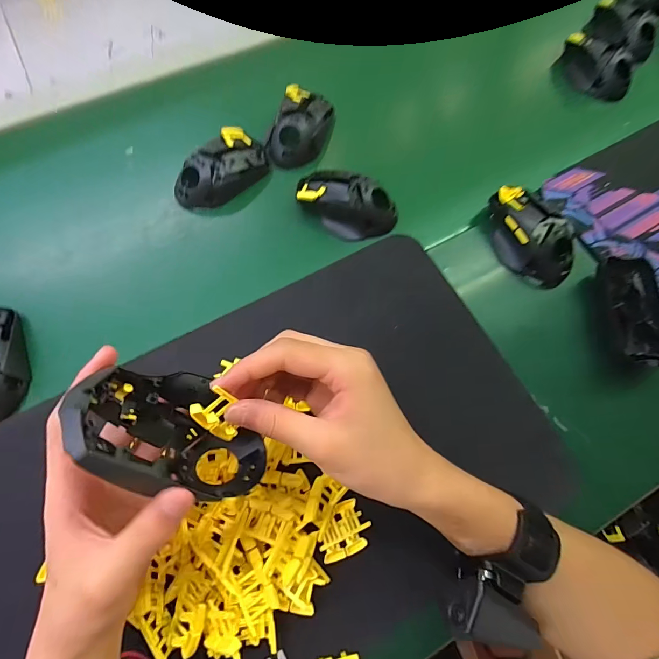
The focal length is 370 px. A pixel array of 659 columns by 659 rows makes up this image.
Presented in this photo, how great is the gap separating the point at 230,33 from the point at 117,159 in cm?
34.6

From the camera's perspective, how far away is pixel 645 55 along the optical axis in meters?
0.514

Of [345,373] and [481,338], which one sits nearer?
[345,373]

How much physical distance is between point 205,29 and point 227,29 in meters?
0.040

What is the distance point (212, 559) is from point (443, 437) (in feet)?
0.789

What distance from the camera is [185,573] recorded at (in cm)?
27.3

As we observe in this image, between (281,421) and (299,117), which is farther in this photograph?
(299,117)

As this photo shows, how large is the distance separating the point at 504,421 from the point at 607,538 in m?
0.573

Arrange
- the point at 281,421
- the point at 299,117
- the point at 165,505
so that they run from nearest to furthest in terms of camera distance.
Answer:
the point at 165,505 → the point at 281,421 → the point at 299,117

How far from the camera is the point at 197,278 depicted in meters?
0.731

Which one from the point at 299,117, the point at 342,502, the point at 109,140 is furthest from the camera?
the point at 109,140

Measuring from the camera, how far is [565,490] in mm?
333

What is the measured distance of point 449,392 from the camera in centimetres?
37.9

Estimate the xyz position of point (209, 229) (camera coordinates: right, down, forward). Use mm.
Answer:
(-211, -176, 643)

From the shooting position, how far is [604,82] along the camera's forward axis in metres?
0.481

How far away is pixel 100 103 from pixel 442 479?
60.4 centimetres

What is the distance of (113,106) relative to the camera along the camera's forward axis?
49.6 cm

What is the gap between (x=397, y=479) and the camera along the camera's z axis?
0.729 ft

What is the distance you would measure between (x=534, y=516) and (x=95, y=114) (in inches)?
26.28

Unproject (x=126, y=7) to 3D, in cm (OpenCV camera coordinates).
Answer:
(-34.2, -54.2, 61.6)

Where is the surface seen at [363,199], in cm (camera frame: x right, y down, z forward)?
(3.7, -13.9, 39.1)

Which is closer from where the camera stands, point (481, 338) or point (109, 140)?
point (481, 338)

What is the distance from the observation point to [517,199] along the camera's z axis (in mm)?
392
